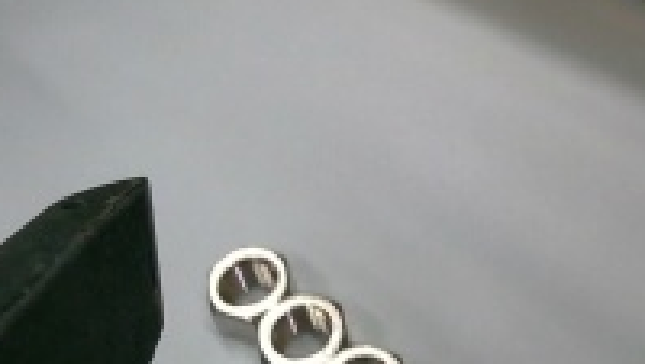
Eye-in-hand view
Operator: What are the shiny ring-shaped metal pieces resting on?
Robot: They are resting on a plain grey surface.
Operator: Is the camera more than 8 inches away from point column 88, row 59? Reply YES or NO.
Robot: YES.
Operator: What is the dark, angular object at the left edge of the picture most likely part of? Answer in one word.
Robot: Gripper
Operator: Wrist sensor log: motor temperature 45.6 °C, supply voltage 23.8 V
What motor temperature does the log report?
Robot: 45.6 °C
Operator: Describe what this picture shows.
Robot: A few shiny metal ring-shaped pieces sit in a row on a grey surface, with a dark gripper finger at the left.
